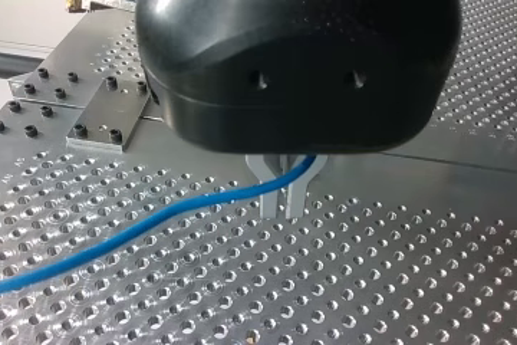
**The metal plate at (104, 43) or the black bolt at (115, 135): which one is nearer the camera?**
I'd say the black bolt.

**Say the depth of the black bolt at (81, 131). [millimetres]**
That's 372 mm.

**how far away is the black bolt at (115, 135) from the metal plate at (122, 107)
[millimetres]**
They're about 52 mm apart.

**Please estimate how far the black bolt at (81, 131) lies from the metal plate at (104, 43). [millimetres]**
About 173 mm apart.

